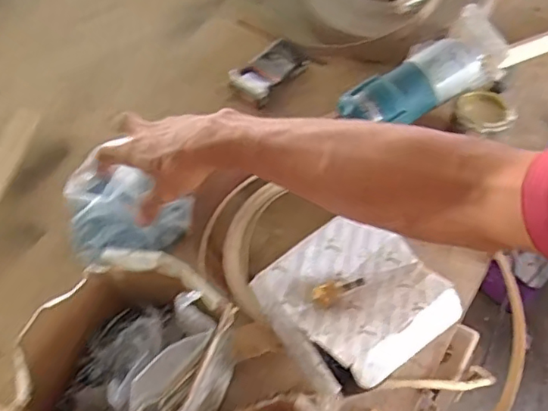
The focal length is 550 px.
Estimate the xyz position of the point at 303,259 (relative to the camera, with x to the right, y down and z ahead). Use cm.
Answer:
(2.6, 4.5, 46.9)

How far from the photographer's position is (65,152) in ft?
2.245

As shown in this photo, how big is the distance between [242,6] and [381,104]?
321mm

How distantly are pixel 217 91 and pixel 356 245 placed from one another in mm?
354

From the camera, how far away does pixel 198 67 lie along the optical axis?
2.528ft

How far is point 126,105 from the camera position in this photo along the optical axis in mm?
729

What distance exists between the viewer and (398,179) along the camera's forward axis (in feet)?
1.233

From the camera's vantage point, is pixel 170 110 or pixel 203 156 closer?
pixel 203 156

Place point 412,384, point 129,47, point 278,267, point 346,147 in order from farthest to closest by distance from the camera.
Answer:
point 129,47 → point 412,384 → point 278,267 → point 346,147

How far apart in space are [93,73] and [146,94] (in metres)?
0.079

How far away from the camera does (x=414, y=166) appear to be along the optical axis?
0.364 meters

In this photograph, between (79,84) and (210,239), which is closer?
(210,239)

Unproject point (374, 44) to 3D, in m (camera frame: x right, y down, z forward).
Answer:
(0.134, -0.215, 0.722)

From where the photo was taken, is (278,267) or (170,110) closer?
(278,267)

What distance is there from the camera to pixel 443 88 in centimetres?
64.0

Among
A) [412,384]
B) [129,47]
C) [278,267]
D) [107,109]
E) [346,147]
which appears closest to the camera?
[346,147]

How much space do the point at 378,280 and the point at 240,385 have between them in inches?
7.33

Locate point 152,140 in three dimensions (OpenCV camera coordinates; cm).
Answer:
(-10.8, -5.9, 51.9)

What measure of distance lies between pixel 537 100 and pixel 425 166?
458mm

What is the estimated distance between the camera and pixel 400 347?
418 mm

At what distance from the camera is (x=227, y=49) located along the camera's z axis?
2.580ft

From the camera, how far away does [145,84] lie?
754mm

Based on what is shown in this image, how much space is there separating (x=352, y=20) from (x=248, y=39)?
0.499 ft
